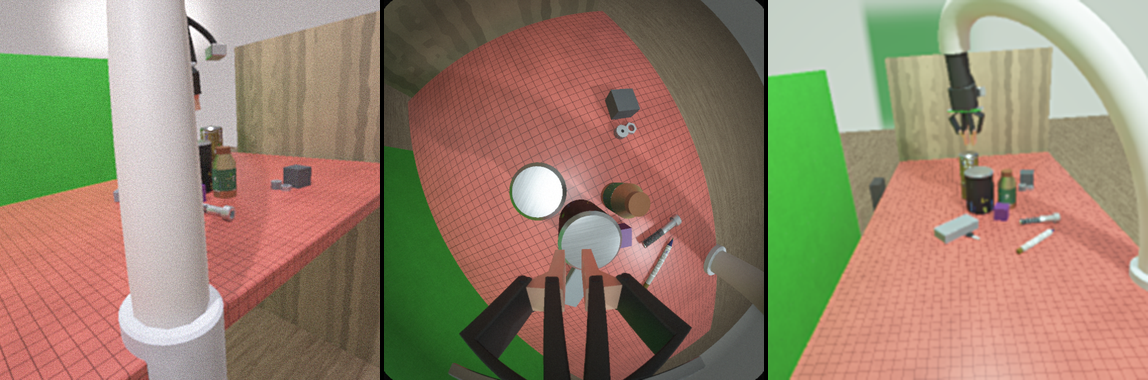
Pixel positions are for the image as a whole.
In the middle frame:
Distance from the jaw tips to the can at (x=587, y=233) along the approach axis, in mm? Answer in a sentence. Ignoring sideways offset, the can at (x=587, y=233) is ahead of the fingertips along the gripper's pointing direction by 63 mm.
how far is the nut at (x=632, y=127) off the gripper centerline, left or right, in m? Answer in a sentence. The side offset from the fingertips to the nut at (x=632, y=127) works out to 0.112 m to the right.
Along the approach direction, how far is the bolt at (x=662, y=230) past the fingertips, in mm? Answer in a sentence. The bolt at (x=662, y=230) lies ahead of the gripper tips, along the gripper axis, by 158 mm.
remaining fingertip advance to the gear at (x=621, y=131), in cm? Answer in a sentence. The forward distance from the fingertips along the tool axis to the gear at (x=621, y=131) is 17.9 cm.
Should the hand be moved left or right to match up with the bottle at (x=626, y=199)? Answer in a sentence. With respect to the fingers, the bottle at (x=626, y=199) is located on the right.
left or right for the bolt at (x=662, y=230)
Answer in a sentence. The bolt at (x=662, y=230) lies to the gripper's right.
